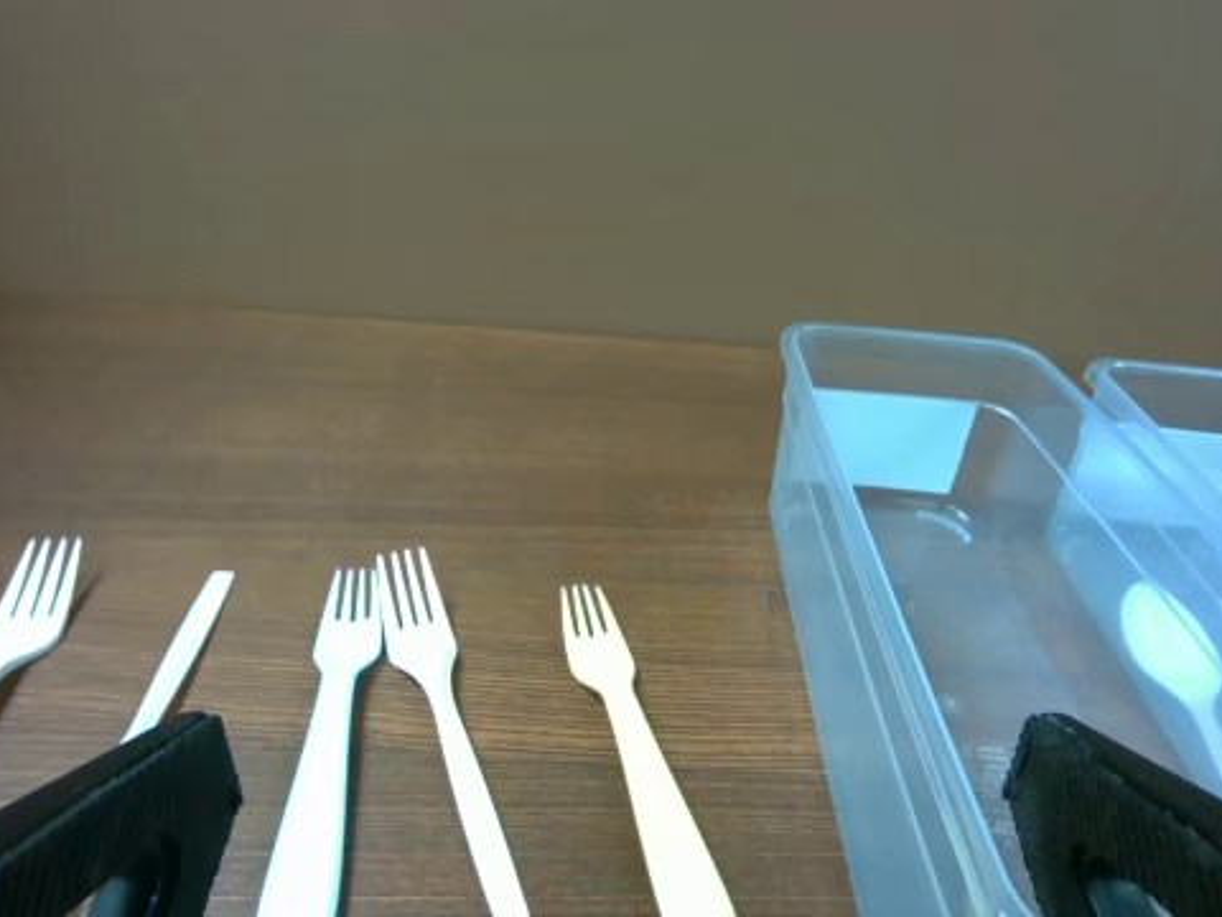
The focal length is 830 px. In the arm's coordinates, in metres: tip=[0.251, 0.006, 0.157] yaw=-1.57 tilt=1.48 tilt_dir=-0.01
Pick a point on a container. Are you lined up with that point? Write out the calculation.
Container: at (1017, 576)
Where the gripper would land if it went straight down: below the picture
Offset right in the picture ≈ 0.210 m
Offset up in the picture ≈ 0.258 m
Picture right, in the arm's axes = (cos(yaw), sin(yaw)) = (cos(-1.57), sin(-1.57)) = (0.001, -1.000)
Picture up, in the arm's axes = (-sin(yaw), cos(yaw)) = (1.000, 0.001)
Move = offset right × picture right + offset up × picture up = 0.210 × (0.001, -1.000) + 0.258 × (1.000, 0.001) = (0.258, -0.210) m
Goal = tip + move = (0.251, 0.006) + (0.258, -0.210) = (0.509, -0.204) m
Distance to move = √(0.258² + (-0.210)²) = 0.333 m
Lined up (within 0.02 m)? 0.333 ≥ 0.02, so no
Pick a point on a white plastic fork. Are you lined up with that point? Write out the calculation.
White plastic fork: at (21, 638)
Where the gripper would land if it went straight down: below the picture
Offset right in the picture ≈ -0.225 m
Offset up in the picture ≈ 0.173 m
Picture right, in the arm's axes = (cos(yaw), sin(yaw)) = (cos(-1.57), sin(-1.57)) = (0.001, -1.000)
Picture up, in the arm's axes = (-sin(yaw), cos(yaw)) = (1.000, 0.001)
Move = offset right × picture right + offset up × picture up = -0.225 × (0.001, -1.000) + 0.173 × (1.000, 0.001) = (0.173, 0.225) m
Goal = tip + move = (0.251, 0.006) + (0.173, 0.225) = (0.424, 0.231) m
Distance to move = √(0.173² + 0.225²) = 0.284 m
Lined up (within 0.02 m)? 0.284 ≥ 0.02, so no
